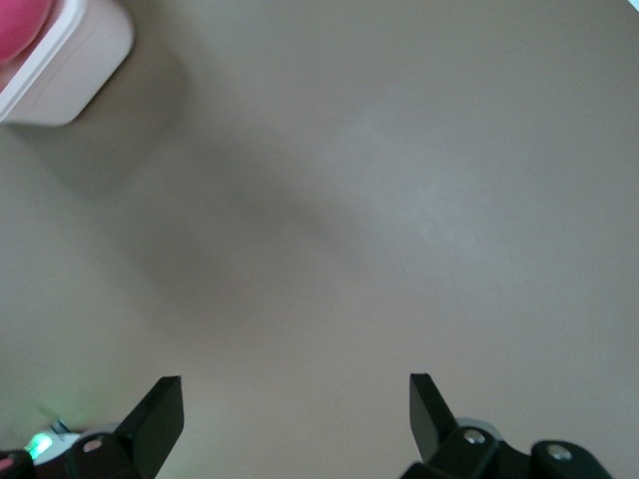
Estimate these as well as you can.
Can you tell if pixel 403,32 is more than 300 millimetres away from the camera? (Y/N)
Y.
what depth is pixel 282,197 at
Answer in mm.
528 millimetres.
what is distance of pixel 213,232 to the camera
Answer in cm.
54.6 centimetres.
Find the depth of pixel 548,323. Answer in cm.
51.0 centimetres.
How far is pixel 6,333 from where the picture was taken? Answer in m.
0.608 metres.
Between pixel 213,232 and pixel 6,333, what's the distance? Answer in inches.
15.3 inches.
